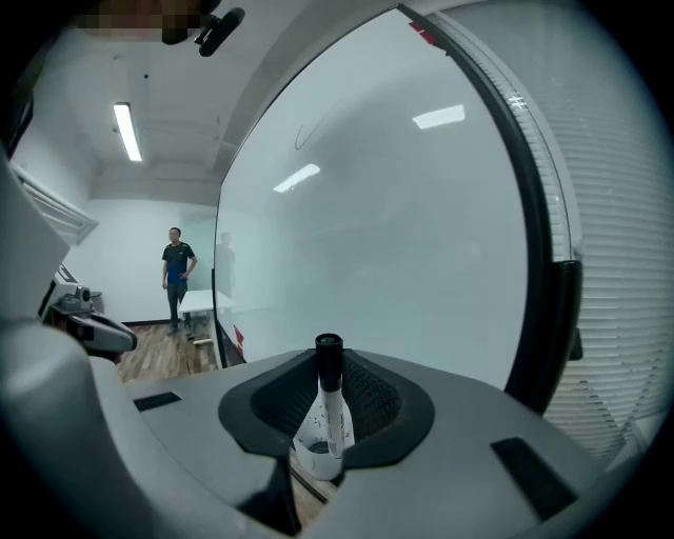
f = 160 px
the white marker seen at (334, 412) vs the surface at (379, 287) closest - The white marker seen at (334, 412).
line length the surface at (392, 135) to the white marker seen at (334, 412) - 10.1 inches.
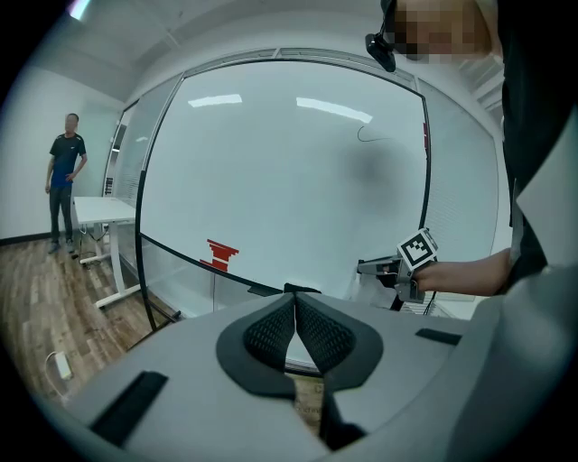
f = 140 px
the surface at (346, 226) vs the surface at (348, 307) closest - The surface at (348, 307).
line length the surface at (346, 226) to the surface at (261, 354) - 14.9 inches.
